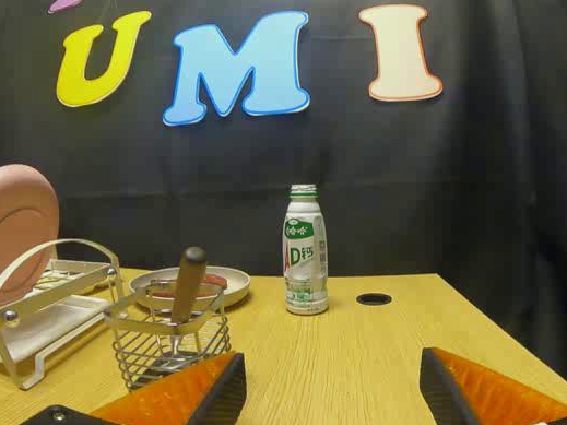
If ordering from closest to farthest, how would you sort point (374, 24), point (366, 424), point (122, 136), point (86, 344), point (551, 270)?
point (366, 424)
point (86, 344)
point (551, 270)
point (374, 24)
point (122, 136)

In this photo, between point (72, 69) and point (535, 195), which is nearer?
point (535, 195)

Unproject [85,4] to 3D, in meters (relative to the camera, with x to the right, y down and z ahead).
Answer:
(-0.692, -0.768, 0.845)

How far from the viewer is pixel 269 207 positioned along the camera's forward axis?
738mm

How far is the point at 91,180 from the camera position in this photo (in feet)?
2.65

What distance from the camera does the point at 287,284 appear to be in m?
0.48

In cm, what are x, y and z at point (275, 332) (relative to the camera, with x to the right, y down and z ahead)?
(-1.2, 16.0, 39.6)

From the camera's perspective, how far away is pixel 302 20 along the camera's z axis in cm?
72.8

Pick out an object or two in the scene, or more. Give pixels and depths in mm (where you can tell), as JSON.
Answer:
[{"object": "shallow beige dish", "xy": [236, 286]}, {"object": "small wire basket", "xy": [169, 344]}, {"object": "green label", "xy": [305, 249], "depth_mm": 464}]

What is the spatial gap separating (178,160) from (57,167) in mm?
385

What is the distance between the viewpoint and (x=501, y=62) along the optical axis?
2.113 feet

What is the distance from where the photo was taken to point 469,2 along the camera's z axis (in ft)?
2.17

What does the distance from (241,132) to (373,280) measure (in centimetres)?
43.9

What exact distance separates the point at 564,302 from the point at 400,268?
0.35 meters

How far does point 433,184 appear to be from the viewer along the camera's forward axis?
0.68m

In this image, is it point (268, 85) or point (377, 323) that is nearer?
point (377, 323)

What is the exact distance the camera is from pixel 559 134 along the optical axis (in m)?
0.54

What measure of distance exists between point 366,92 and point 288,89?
0.17 metres
